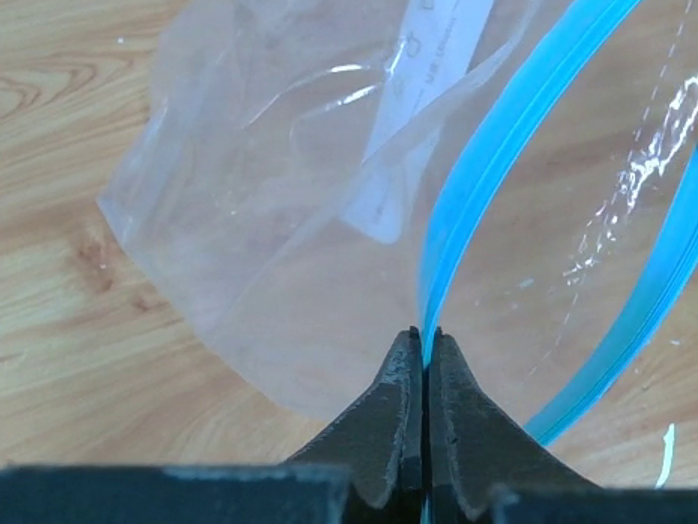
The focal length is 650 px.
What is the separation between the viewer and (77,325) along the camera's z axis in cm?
32.2

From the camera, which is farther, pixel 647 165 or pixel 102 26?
pixel 102 26

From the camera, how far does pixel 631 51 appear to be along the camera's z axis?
0.336 metres

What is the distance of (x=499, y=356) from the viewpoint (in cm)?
30.6

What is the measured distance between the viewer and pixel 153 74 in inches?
13.70

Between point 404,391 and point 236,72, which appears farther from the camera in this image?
point 236,72

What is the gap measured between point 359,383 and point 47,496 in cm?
27.8

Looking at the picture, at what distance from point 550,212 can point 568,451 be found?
0.385 ft

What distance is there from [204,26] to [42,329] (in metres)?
0.171

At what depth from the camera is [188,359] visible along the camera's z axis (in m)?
0.315

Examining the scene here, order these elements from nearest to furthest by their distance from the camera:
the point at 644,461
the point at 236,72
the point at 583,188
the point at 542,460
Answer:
the point at 542,460
the point at 644,461
the point at 583,188
the point at 236,72

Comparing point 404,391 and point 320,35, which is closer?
point 404,391

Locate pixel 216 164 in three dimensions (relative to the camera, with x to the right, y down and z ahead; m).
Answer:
(-0.064, -0.049, 0.335)

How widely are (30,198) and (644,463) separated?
0.323m

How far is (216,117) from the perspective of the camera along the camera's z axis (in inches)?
13.37

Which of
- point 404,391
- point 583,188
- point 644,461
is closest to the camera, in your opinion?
point 404,391

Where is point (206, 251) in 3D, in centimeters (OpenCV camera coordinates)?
(-6.8, -0.5, 32.7)

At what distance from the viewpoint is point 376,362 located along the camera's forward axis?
31.0 centimetres

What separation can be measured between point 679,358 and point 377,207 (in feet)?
0.545

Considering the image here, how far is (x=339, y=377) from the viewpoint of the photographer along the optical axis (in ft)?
1.014

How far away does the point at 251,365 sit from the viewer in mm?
313

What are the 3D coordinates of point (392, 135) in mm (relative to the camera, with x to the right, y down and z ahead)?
(23, -63, 326)

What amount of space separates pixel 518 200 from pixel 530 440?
0.819ft
